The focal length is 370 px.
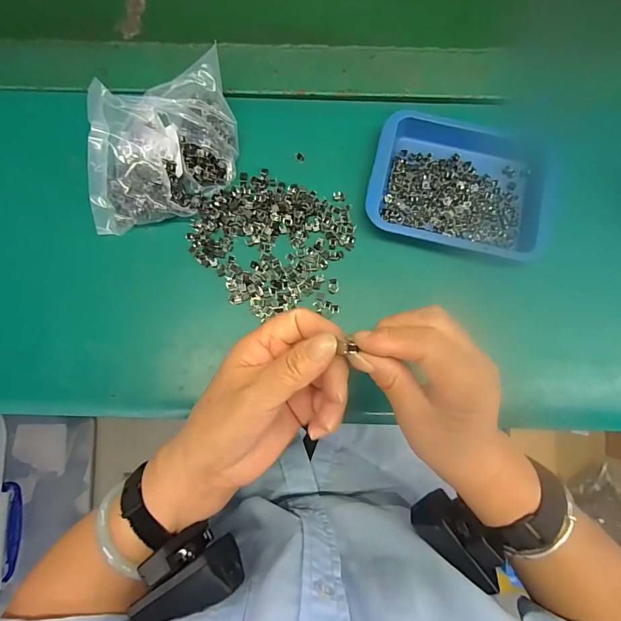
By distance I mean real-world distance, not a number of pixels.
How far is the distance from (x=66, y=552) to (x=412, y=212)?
0.373 metres

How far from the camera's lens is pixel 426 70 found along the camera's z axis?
361mm

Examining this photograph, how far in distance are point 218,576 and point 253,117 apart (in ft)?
1.182

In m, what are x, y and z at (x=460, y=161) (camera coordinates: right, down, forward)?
(0.139, -0.138, 0.348)

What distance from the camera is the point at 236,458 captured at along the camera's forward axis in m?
0.218

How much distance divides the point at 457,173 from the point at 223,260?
0.748ft

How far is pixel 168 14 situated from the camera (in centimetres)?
39.1

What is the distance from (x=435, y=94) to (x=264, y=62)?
0.168 metres

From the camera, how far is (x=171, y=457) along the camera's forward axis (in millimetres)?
226

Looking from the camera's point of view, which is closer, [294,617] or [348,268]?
[294,617]

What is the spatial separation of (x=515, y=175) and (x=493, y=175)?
22 mm

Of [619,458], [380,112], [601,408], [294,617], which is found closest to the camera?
[294,617]

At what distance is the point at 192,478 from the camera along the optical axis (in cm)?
22.5

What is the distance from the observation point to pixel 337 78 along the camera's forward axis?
364 millimetres

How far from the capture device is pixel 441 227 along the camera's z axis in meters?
0.336

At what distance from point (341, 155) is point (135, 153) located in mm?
182

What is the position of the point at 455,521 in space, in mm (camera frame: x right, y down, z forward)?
(99, 144, 256)

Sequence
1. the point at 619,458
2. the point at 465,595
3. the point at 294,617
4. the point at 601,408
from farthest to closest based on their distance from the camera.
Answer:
the point at 619,458, the point at 601,408, the point at 465,595, the point at 294,617

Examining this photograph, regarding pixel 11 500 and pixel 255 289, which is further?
pixel 11 500

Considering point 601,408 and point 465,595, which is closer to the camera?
point 465,595

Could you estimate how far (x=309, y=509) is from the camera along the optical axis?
32.2cm

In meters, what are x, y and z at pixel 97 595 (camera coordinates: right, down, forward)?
(-0.134, 0.180, 0.236)

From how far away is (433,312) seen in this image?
207mm
